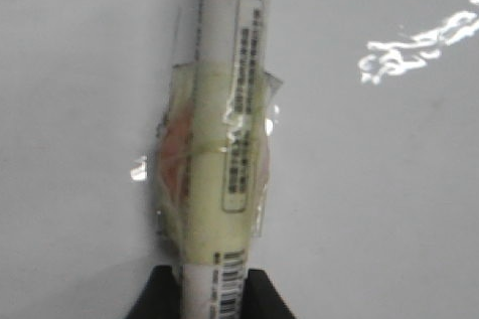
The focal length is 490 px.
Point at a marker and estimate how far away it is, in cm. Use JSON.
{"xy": [226, 141], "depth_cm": 10.0}
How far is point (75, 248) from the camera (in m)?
0.125
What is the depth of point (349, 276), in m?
0.146
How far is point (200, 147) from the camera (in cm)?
10.2
